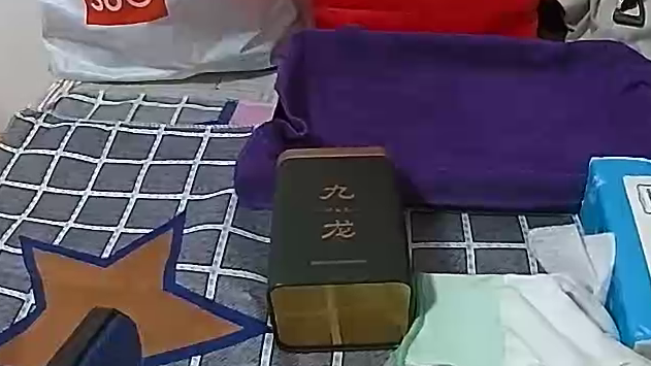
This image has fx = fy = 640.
Looking at a transparency of this image from its reverse side, is the white glove to the left or right? Answer: left
Which side edge, left or right, could the white glove reach only after the longer sideways trip? Answer: left
